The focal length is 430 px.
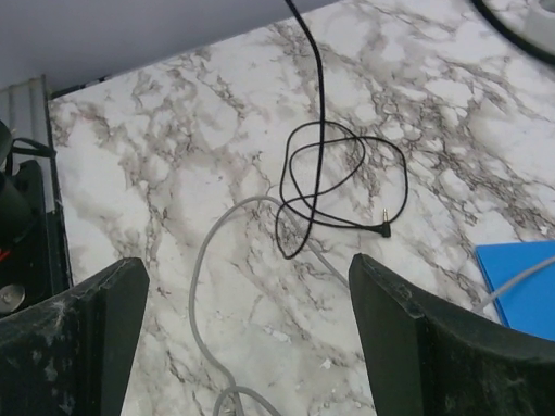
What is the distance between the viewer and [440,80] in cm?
51.5

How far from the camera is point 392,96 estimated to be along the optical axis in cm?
50.7

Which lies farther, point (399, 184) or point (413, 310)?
point (399, 184)

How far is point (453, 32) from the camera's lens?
578 millimetres

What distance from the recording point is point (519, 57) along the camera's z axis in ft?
1.737

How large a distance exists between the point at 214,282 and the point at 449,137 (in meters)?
0.287

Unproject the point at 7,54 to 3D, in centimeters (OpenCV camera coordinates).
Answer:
(-37.9, -21.5, 57.6)

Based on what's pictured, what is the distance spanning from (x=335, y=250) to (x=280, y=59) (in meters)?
0.314

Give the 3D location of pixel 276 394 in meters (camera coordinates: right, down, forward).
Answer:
(-0.001, 0.137, 0.310)

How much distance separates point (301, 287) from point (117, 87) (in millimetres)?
401

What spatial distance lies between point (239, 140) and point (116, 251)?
18.2cm

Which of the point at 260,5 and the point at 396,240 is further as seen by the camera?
the point at 260,5

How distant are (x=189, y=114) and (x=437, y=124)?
28.9 cm

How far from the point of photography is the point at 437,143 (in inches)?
17.75

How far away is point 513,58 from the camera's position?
52.9 cm

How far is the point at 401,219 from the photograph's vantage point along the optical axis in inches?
15.58

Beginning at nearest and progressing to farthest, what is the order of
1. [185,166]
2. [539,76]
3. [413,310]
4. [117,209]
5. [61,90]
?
[413,310]
[117,209]
[185,166]
[539,76]
[61,90]

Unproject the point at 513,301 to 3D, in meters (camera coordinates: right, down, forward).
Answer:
(0.179, 0.071, 0.328)

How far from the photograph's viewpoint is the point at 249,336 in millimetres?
340

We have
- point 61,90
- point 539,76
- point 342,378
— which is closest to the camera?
point 342,378

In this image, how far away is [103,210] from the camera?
1.445 ft

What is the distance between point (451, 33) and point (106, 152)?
473mm

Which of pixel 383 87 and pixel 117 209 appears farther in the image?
pixel 383 87
